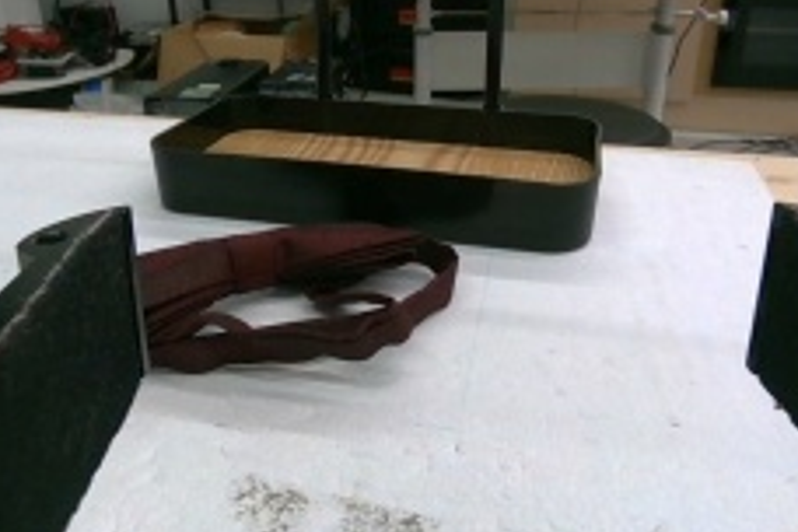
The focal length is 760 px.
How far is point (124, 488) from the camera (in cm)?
19.3
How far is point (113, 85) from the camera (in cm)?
300.3
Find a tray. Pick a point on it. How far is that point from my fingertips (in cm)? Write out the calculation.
Where the fingertips would meet: at (426, 274), depth ~ 11.2 cm
Tray: at (379, 197), depth ~ 31.5 cm
Forward = object depth - fingertip depth = 31.5 - 11.2 = 20.3 cm
Right of the fingertips ~ -0.3 cm
Down from the fingertips ~ -1.7 cm
Straight-line distance = sqrt(forward**2 + right**2 + down**2) = sqrt(20.3**2 + (-0.3)**2 + (-1.7)**2) = 20.4 cm
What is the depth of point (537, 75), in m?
1.936
